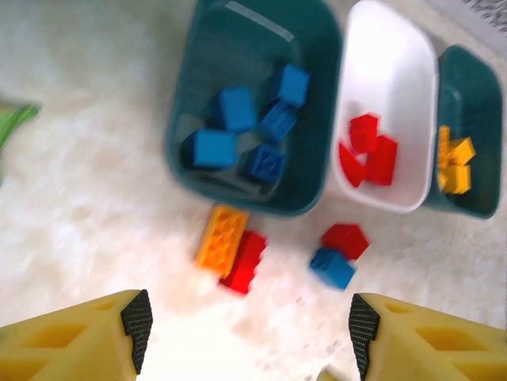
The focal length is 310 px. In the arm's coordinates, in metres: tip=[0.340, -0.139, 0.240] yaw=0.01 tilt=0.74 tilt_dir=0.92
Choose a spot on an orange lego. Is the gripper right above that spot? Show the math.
Orange lego: at (217, 250)
Spot straight below the gripper: (131, 252)
Offset right in the image ≈ 0.077 m
Offset up in the image ≈ 0.001 m
Image right, in the arm's axes = (cos(yaw), sin(yaw)) = (cos(0.01), sin(0.01)) = (1.000, 0.010)
Image up, in the arm's axes = (-sin(yaw), cos(yaw)) = (-0.010, 1.000)
Move = offset right · image right + offset up · image up = 0.077 · (1.000, 0.010) + 0.001 · (-0.010, 1.000) = (0.077, 0.002) m
New position = tip + move = (0.340, -0.139) + (0.077, 0.002) = (0.417, -0.137) m
Distance to move = √(0.077² + 0.002²) = 0.077 m
Lined up (within 0.02 m)? 0.077 ≥ 0.02, so no
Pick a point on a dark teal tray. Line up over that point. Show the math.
Dark teal tray: at (242, 40)
Spot straight below the gripper: (131, 252)
Offset right in the image ≈ 0.107 m
Offset up in the image ≈ 0.237 m
Image right, in the arm's axes = (cos(yaw), sin(yaw)) = (cos(0.01), sin(0.01)) = (1.000, 0.010)
Image up, in the arm's axes = (-sin(yaw), cos(yaw)) = (-0.010, 1.000)
Move = offset right · image right + offset up · image up = 0.107 · (1.000, 0.010) + 0.237 · (-0.010, 1.000) = (0.105, 0.238) m
New position = tip + move = (0.340, -0.139) + (0.105, 0.238) = (0.445, 0.099) m
Distance to move = √(0.105² + 0.238²) = 0.260 m
Lined up to begin with (within 0.02 m)? 0.260 ≥ 0.02, so no
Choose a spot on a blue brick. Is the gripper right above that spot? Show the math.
Blue brick: at (208, 148)
Spot straight below the gripper: (131, 252)
Offset right in the image ≈ 0.060 m
Offset up in the image ≈ 0.097 m
Image right, in the arm's axes = (cos(yaw), sin(yaw)) = (cos(0.01), sin(0.01)) = (1.000, 0.010)
Image up, in the arm's axes = (-sin(yaw), cos(yaw)) = (-0.010, 1.000)
Move = offset right · image right + offset up · image up = 0.060 · (1.000, 0.010) + 0.097 · (-0.010, 1.000) = (0.059, 0.098) m
New position = tip + move = (0.340, -0.139) + (0.059, 0.098) = (0.399, -0.041) m
Distance to move = √(0.059² + 0.098²) = 0.114 m
Lined up (within 0.02 m)? 0.114 ≥ 0.02, so no
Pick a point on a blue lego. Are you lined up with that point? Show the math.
Blue lego: at (329, 265)
Spot straight below the gripper: (131, 252)
Offset right in the image ≈ 0.211 m
Offset up in the image ≈ -0.019 m
Image right, in the arm's axes = (cos(yaw), sin(yaw)) = (cos(0.01), sin(0.01)) = (1.000, 0.010)
Image up, in the arm's axes = (-sin(yaw), cos(yaw)) = (-0.010, 1.000)
Move = offset right · image right + offset up · image up = 0.211 · (1.000, 0.010) + (-0.019) · (-0.010, 1.000) = (0.211, -0.017) m
New position = tip + move = (0.340, -0.139) + (0.211, -0.017) = (0.551, -0.156) m
Distance to move = √(0.211² + (-0.017)²) = 0.212 m
Lined up (within 0.02 m)? 0.212 ≥ 0.02, so no
